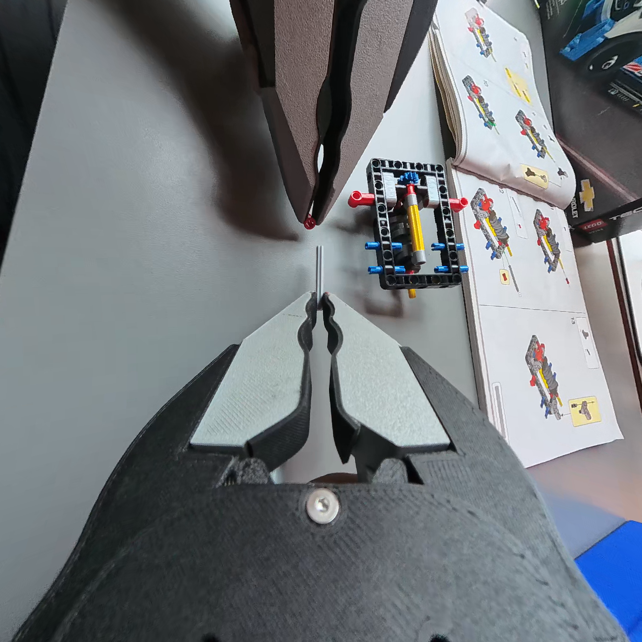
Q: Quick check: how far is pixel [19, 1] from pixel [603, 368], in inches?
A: 25.9 in.
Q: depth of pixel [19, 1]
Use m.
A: 0.222 m.
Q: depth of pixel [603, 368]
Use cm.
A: 30.7 cm.
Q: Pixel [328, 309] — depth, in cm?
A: 12.3 cm.
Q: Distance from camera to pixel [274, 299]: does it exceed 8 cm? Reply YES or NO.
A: YES.
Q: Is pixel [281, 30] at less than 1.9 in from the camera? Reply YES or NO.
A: NO.
